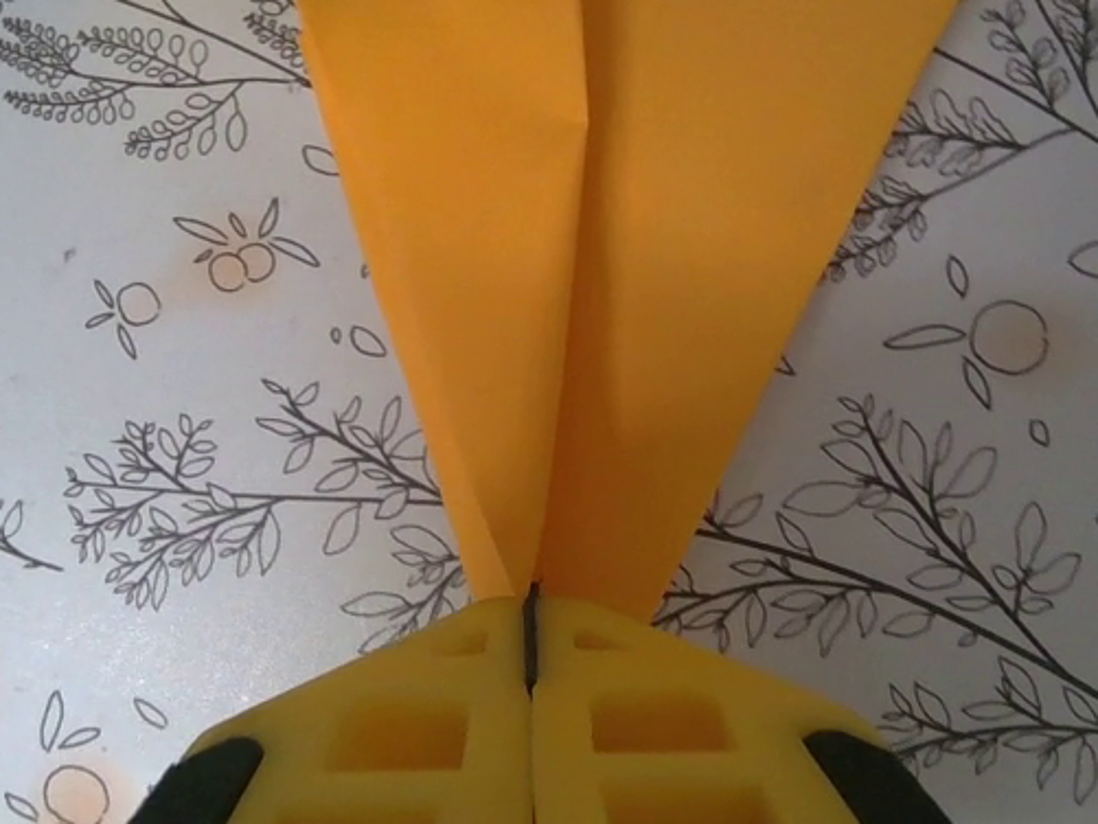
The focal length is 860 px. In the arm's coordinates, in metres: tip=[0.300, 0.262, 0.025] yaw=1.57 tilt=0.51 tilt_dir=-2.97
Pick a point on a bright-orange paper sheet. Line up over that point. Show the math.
Bright-orange paper sheet: at (616, 58)
Going straight down, the gripper lands at: (538, 609)
Gap right in the picture ≈ 0.012 m
Gap up in the picture ≈ 0.067 m
Picture right, in the arm's axes = (cos(yaw), sin(yaw)) = (cos(1.57), sin(1.57)) = (0.001, 1.000)
Picture up, in the arm's axes = (-sin(yaw), cos(yaw)) = (-1.000, 0.001)
Move = gap right × picture right + gap up × picture up = 0.012 × (0.001, 1.000) + 0.067 × (-1.000, 0.001) = (-0.067, 0.012) m
Target = tip + move = (0.300, 0.262) + (-0.067, 0.012) = (0.233, 0.274) m
Distance to move = √((-0.067)² + 0.012²) = 0.068 m
Lined up already (within 0.02 m)? 0.068 ≥ 0.02, so no
